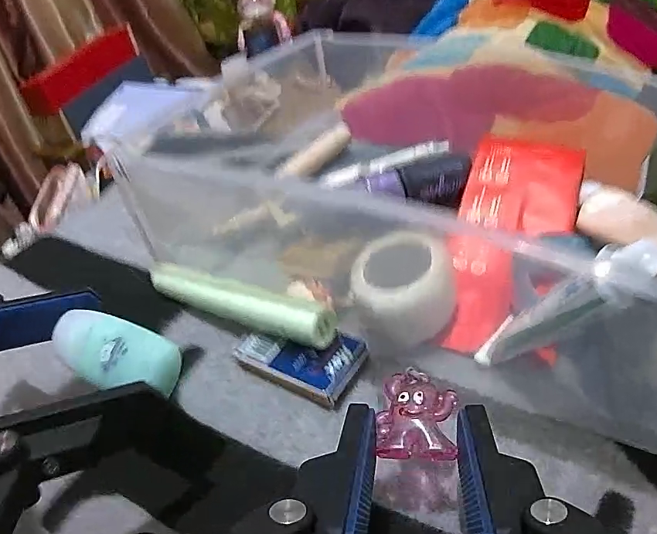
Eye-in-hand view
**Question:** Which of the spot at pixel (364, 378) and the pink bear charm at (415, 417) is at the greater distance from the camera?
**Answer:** The spot at pixel (364, 378)

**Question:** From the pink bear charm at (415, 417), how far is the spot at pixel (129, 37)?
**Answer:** 119.7 cm

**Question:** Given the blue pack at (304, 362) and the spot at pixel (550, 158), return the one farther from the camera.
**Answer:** The spot at pixel (550, 158)

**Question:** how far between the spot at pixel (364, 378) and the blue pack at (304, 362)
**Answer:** 2.3 cm

